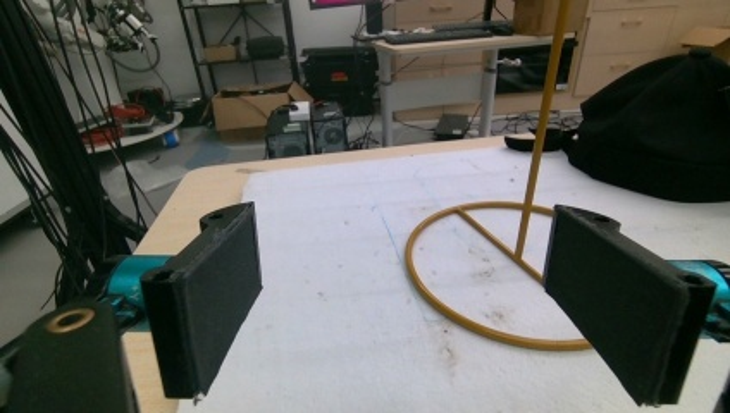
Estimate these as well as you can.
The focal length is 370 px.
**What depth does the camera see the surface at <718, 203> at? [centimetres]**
Around 33 centimeters.

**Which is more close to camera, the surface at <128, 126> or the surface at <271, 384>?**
The surface at <271, 384>.

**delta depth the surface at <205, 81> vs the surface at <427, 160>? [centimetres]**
Around 243 centimeters.

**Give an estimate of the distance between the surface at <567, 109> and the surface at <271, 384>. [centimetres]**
Around 306 centimeters.

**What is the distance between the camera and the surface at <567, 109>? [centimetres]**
Around 271 centimeters.

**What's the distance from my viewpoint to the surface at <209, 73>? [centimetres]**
Around 282 centimeters.

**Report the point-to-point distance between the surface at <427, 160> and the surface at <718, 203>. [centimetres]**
Around 27 centimeters.

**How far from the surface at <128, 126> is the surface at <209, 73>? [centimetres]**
Around 76 centimeters.

